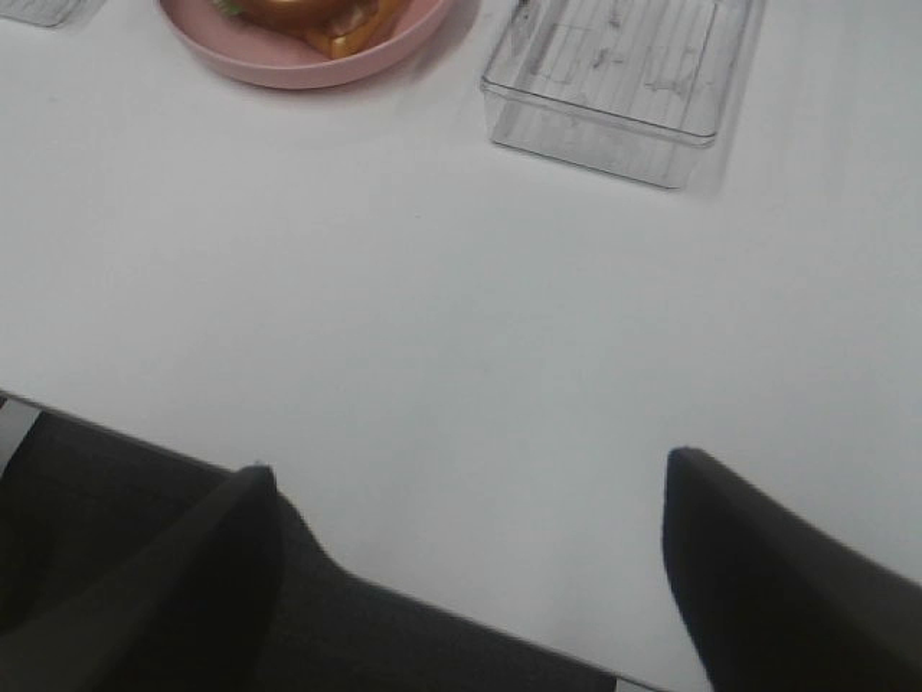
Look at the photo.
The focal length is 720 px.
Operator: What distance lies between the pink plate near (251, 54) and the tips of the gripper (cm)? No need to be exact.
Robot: 42 centimetres
